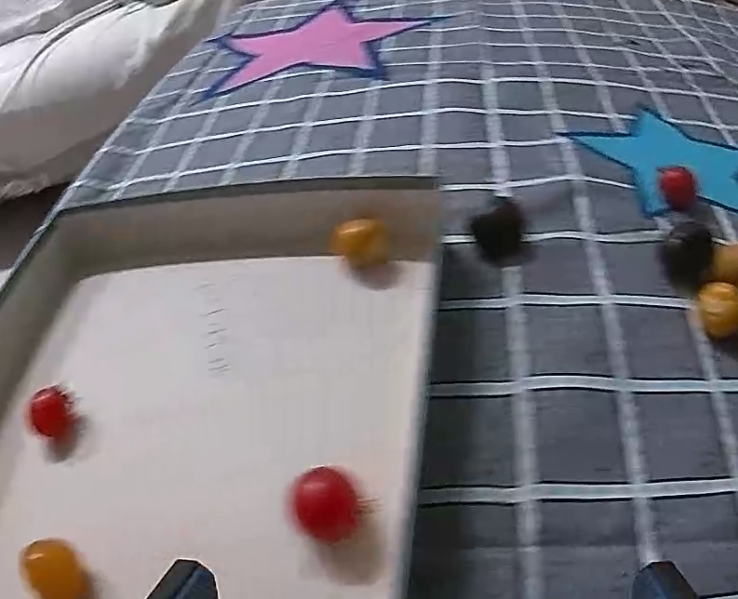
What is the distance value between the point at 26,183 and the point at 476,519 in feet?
4.613

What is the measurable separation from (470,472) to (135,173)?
300mm

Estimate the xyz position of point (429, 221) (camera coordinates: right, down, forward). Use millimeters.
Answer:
(26, -34, 251)

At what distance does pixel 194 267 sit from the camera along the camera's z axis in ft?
0.892

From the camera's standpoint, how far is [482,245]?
0.248m

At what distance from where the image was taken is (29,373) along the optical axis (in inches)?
9.60

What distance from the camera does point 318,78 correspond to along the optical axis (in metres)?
0.417

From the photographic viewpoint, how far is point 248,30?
1.763 feet

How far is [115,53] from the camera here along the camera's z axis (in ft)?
3.260

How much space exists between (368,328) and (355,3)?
1.533 feet

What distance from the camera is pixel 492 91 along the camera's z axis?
366 millimetres

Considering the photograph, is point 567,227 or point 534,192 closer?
point 567,227

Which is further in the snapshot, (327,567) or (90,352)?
(90,352)

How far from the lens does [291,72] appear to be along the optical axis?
436 mm

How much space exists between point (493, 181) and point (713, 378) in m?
0.150

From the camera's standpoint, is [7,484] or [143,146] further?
[143,146]

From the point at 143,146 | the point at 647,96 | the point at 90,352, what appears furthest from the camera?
the point at 143,146

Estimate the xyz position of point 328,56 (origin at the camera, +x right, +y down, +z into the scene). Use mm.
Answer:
(-36, -205, 451)

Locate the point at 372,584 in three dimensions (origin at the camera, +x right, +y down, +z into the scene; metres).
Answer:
(0.000, 0.084, 0.156)

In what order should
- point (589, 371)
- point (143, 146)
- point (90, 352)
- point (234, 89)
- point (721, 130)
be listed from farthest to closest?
point (234, 89) > point (143, 146) > point (721, 130) > point (90, 352) > point (589, 371)

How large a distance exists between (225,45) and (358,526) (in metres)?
0.487

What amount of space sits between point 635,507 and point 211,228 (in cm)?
22.1

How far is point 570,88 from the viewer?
36.3 centimetres
